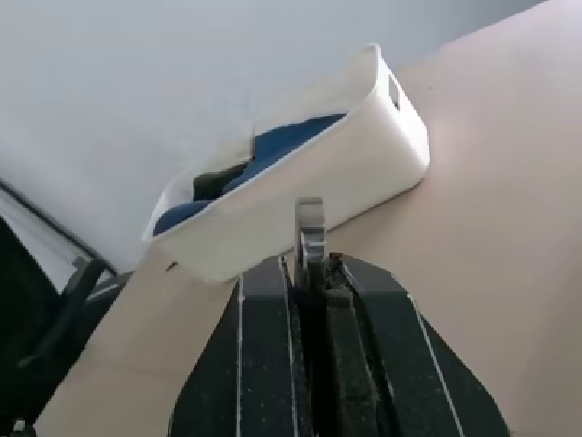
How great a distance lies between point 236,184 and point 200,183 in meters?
0.067

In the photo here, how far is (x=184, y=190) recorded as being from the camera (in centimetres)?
55.6

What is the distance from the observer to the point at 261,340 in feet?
0.222

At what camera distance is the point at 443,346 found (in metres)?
0.069

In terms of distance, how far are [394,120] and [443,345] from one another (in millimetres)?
326

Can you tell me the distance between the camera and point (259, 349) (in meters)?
0.066

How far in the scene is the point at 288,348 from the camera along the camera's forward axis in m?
0.067

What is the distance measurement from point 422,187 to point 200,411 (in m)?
0.374

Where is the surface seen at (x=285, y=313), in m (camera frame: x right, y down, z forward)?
(-0.001, 0.012, 0.073)

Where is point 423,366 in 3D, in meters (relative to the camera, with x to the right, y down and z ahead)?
(0.015, 0.017, 0.065)

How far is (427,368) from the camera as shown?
6.5cm

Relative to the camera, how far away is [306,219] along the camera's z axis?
8.5cm

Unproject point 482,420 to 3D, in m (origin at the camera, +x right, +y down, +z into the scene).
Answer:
(0.020, 0.021, 0.061)

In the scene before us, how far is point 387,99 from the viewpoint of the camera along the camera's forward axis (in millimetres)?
377

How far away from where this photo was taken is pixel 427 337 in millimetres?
70

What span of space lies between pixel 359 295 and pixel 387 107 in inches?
12.43

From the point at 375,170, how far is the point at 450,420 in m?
0.352
